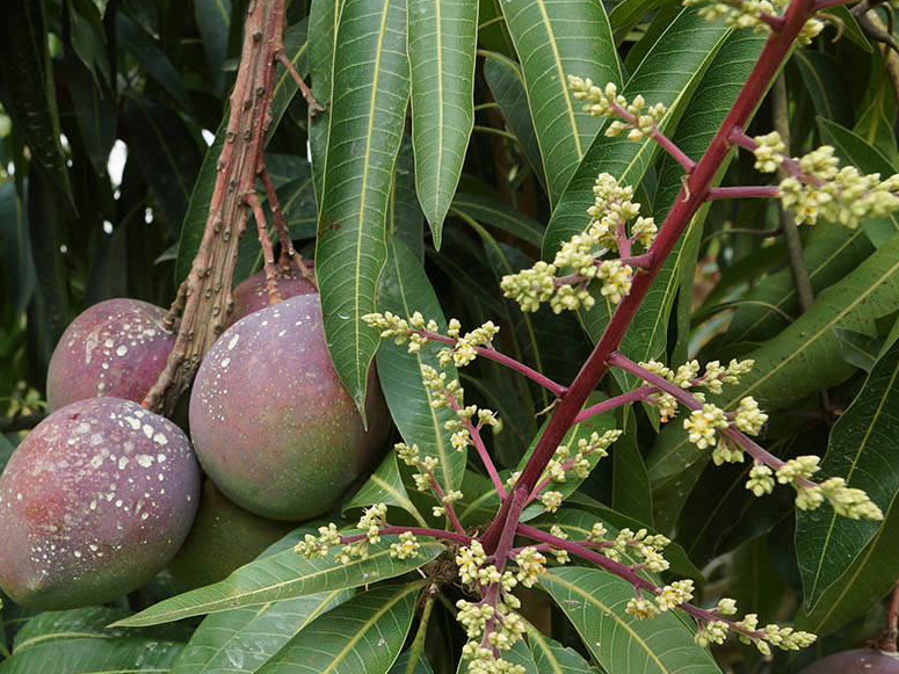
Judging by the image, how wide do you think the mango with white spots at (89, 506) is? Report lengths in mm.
79 millimetres

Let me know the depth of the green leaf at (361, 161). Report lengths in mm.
725 millimetres

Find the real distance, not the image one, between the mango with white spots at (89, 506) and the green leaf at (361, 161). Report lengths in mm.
181 millimetres

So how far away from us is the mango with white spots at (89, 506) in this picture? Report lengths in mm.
738 millimetres

